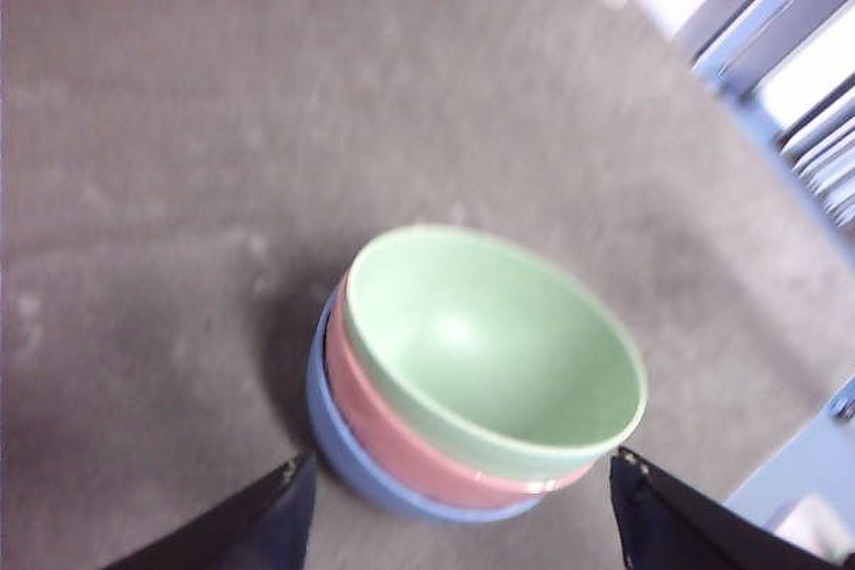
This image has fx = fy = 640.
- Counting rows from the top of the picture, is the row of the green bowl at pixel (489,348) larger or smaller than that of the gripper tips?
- Smaller.
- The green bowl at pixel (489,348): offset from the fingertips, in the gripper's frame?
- Right 0.015 m, down 0.067 m and forward 0.244 m.
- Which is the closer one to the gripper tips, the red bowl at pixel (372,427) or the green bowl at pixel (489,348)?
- The red bowl.
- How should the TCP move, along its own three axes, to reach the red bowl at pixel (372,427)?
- Left 0.038 m, down 0.055 m and forward 0.122 m.
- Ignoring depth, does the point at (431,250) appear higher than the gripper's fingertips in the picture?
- Yes.
